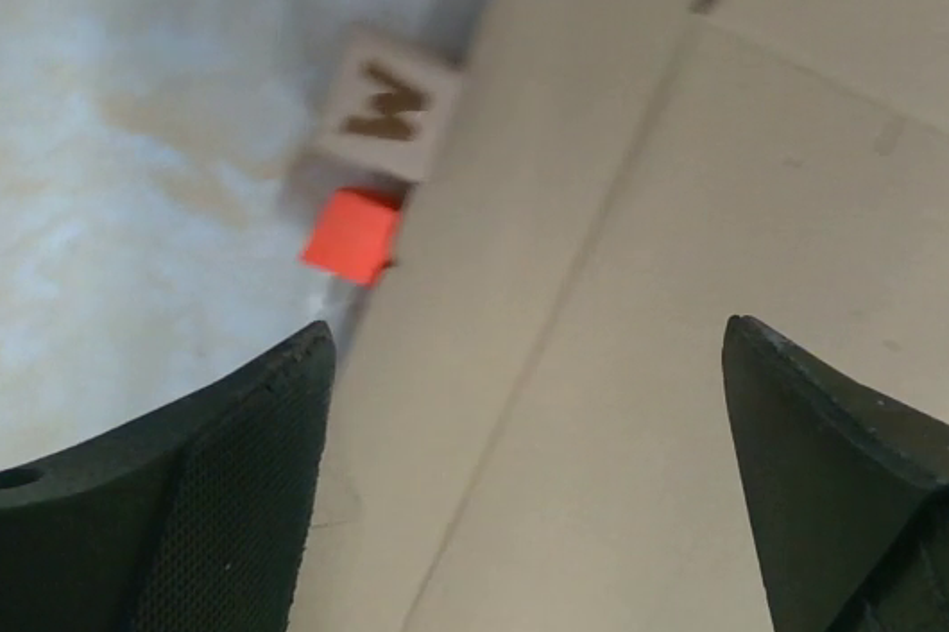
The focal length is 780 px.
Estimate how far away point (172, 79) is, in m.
0.209
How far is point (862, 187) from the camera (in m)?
0.271
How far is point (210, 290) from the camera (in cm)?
23.2
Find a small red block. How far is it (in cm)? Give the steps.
Location: (350, 246)
Opposite edges: (338, 276), (372, 191)
Size in pixels = sqrt((372 - 338)**2 + (276 - 191)**2) = 92 px
Actual size ~ 2.7 cm
Depth = focal length * actual size / size in pixels = 780 * 2.7 / 92 = 22.9 cm
